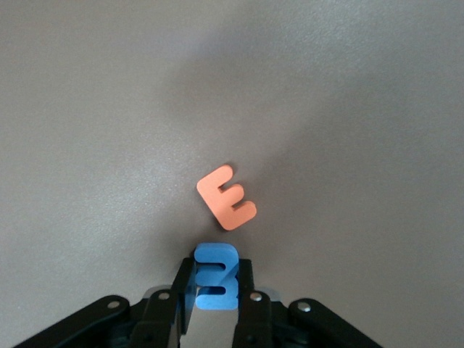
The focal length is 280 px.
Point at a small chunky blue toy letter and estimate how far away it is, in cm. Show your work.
Pixel: (218, 295)
Opposite edges: (216, 243), (216, 309)
Apparent size = 309 - 243 = 66 px
Actual size ≈ 3.7 cm
Distance = focal length * actual size / apparent size = 280 * 3.7 / 66 = 15.7 cm
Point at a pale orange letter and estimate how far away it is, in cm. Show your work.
Pixel: (220, 199)
Opposite edges: (211, 173), (242, 223)
Apparent size = sqrt((242 - 211)^2 + (223 - 173)^2) = 59 px
Actual size ≈ 3.1 cm
Distance = focal length * actual size / apparent size = 280 * 3.1 / 59 = 14.7 cm
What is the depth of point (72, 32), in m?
0.142
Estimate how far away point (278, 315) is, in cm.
11.2
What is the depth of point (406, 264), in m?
0.160
